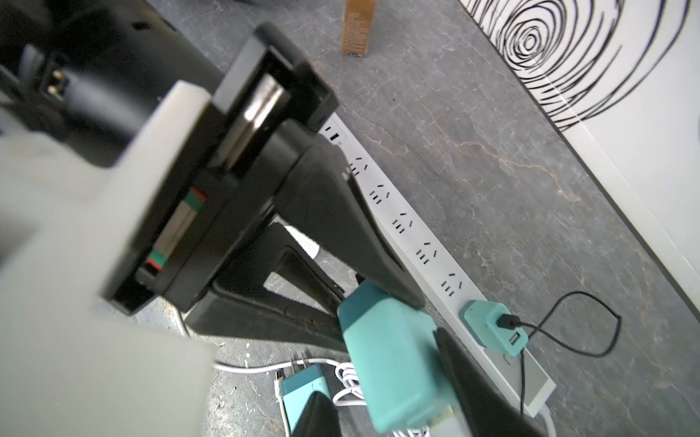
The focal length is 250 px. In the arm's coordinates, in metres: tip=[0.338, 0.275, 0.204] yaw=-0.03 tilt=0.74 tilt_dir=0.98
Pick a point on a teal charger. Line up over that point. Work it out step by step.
Teal charger: pixel (387, 331)
Spot straight below the gripper: (346, 358)
Offset right in the image ≈ 0.010 m
Offset up in the image ≈ 0.011 m
Image right, in the arm's axes = (cos(yaw), sin(yaw)) = (cos(-0.03), sin(-0.03)) = (1.000, -0.030)
Image up, in the arm's axes = (-sin(yaw), cos(yaw)) = (0.030, 1.000)
Move = offset right × image right + offset up × image up = 0.010 × (1.000, -0.030) + 0.011 × (0.030, 1.000) = (0.010, 0.011) m
Goal = tip + move = (0.338, 0.275) + (0.010, 0.011) = (0.348, 0.286) m
Distance to move = √(0.010² + 0.011²) = 0.015 m
Lined up before the move (within 0.02 m)? 0.015 < 0.02, so yes
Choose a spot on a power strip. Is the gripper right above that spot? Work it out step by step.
Power strip: pixel (448, 287)
Spot straight below the gripper: (346, 358)
Offset right in the image ≈ 0.201 m
Offset up in the image ≈ 0.002 m
Image right, in the arm's axes = (cos(yaw), sin(yaw)) = (cos(-0.03), sin(-0.03)) = (1.000, -0.030)
Image up, in the arm's axes = (-sin(yaw), cos(yaw)) = (0.030, 1.000)
Move = offset right × image right + offset up × image up = 0.201 × (1.000, -0.030) + 0.002 × (0.030, 1.000) = (0.201, -0.004) m
Goal = tip + move = (0.338, 0.275) + (0.201, -0.004) = (0.539, 0.271) m
Distance to move = √(0.201² + (-0.004)²) = 0.201 m
Lined up (within 0.02 m)? 0.201 ≥ 0.02, so no
